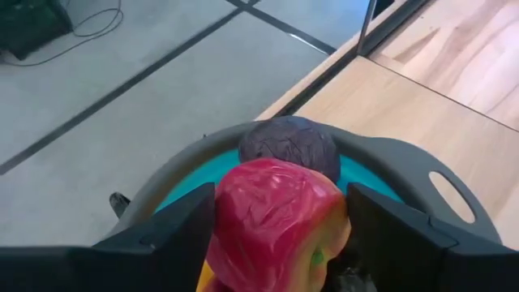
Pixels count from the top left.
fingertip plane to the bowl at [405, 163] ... 6 centimetres
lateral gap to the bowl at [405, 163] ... right 8 centimetres
